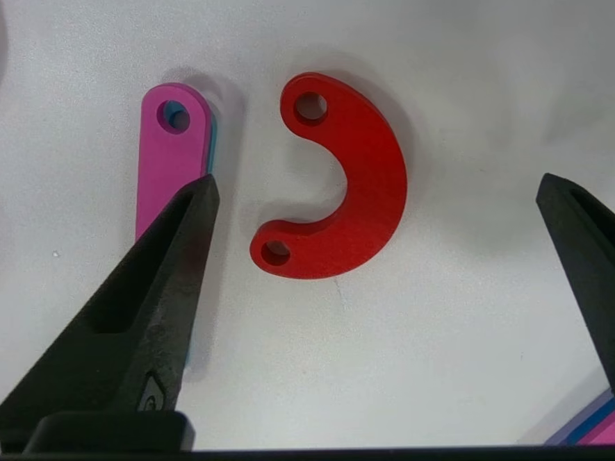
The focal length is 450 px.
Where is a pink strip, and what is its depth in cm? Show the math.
Pixel: (174, 151)
Opposite edges: (139, 160), (206, 163)
Apparent size = √((206 − 139)² + (163 − 160)²) = 67 px
Actual size ≈ 2.0 cm
Distance from the camera = focal length × actual size ÷ apparent size = 450 × 2.0 ÷ 67 = 13.4 cm
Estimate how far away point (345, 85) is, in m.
0.127
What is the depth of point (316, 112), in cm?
13.4
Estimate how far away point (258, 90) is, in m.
0.133
